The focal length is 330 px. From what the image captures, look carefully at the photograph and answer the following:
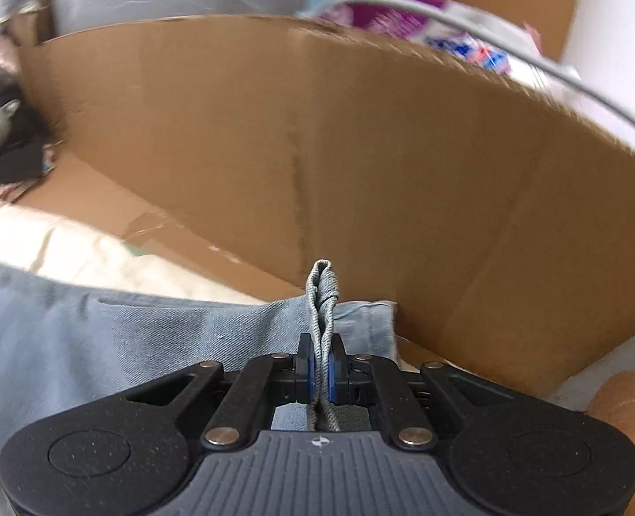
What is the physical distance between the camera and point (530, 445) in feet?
0.15

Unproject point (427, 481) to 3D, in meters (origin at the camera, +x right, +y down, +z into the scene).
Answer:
(0.019, 0.038, 0.044)

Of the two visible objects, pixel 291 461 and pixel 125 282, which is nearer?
pixel 291 461

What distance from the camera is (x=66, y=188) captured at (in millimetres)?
393

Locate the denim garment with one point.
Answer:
[105, 339]

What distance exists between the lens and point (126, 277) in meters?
0.28

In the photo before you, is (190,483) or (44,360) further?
(44,360)

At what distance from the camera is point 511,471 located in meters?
0.04

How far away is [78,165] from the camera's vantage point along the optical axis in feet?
1.43

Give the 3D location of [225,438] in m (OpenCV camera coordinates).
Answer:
(-0.018, 0.035, 0.056)

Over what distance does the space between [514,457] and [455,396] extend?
0.086 feet

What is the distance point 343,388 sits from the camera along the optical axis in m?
0.10

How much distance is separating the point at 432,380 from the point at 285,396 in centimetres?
4.6

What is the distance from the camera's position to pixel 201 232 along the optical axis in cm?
33.6

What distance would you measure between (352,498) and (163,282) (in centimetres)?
28.1

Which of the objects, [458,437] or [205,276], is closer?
[458,437]

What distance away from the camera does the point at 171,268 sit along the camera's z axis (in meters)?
0.29

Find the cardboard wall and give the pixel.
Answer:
(326, 140)

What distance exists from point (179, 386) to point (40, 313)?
265 millimetres
